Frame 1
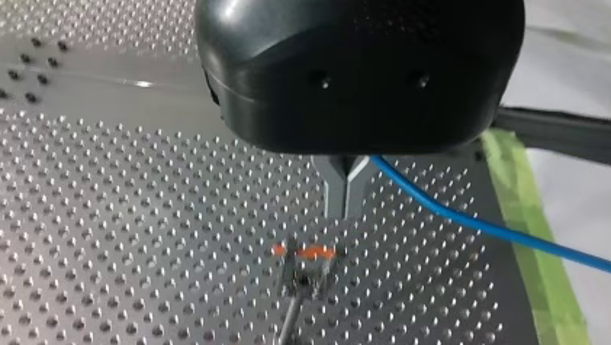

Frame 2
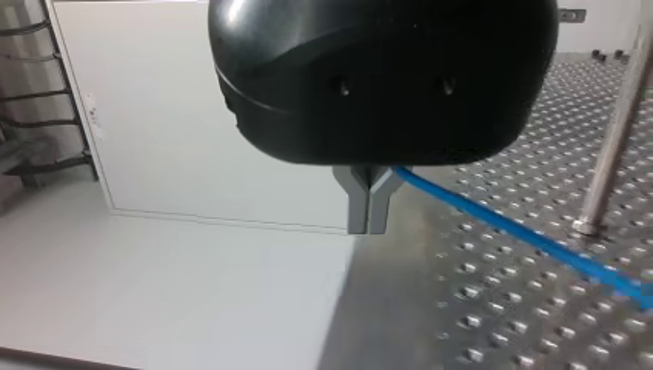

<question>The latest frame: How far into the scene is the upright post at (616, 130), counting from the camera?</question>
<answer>24.3 centimeters</answer>
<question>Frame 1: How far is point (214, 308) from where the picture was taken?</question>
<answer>36.5 centimeters</answer>
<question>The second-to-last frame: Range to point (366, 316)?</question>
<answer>38.0 centimeters</answer>
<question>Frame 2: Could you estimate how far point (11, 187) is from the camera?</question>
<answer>173.1 centimeters</answer>
